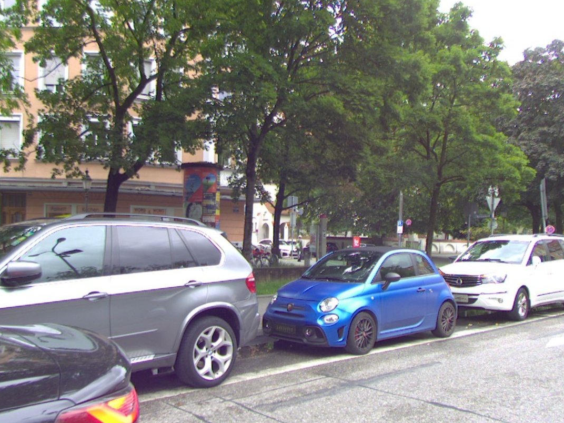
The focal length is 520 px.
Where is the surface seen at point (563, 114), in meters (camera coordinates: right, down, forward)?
(15.65, -5.14, 30.44)

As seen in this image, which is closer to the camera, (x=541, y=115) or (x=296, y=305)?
(x=296, y=305)

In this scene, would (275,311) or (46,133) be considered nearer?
(275,311)

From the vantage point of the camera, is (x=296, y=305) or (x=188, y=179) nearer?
(x=296, y=305)

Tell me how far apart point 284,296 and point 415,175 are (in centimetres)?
1233

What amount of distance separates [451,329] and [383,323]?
6.35ft

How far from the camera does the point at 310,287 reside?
7.54 m

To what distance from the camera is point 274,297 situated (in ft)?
25.9

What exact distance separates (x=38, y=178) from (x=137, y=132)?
1797 centimetres

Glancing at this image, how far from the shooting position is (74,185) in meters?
28.4

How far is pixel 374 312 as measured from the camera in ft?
24.9

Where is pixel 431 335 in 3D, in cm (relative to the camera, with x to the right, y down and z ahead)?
(251, 202, 888)

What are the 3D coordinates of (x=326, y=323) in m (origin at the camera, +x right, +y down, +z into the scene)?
(0.59, 1.45, 6.99)

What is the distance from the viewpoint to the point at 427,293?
8.38 metres

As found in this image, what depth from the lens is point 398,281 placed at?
793 centimetres

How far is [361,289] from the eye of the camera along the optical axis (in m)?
7.37

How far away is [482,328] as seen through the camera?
9.74 m

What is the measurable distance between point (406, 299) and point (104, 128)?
14.9 metres

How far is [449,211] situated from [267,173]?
37716 mm

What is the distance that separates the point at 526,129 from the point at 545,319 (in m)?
23.4

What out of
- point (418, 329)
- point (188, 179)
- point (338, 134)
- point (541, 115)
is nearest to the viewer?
point (418, 329)

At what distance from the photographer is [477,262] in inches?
452

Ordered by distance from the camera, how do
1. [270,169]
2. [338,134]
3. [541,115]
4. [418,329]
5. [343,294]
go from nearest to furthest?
[343,294], [418,329], [338,134], [270,169], [541,115]
